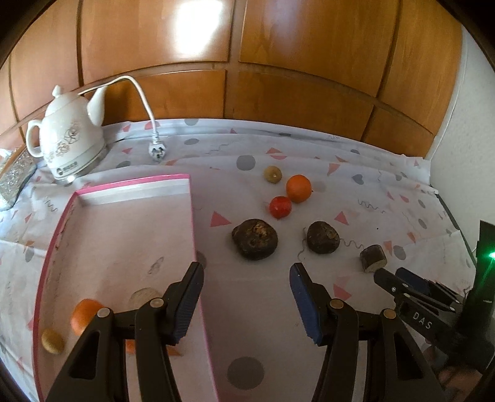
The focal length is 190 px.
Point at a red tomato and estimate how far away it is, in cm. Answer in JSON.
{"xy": [281, 205], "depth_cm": 23.3}
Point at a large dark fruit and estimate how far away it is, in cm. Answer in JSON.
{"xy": [255, 239], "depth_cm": 18.9}
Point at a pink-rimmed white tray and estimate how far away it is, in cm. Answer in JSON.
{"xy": [122, 237], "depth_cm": 18.8}
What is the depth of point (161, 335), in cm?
5.7
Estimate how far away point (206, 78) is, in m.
0.318
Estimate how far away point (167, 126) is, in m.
0.351
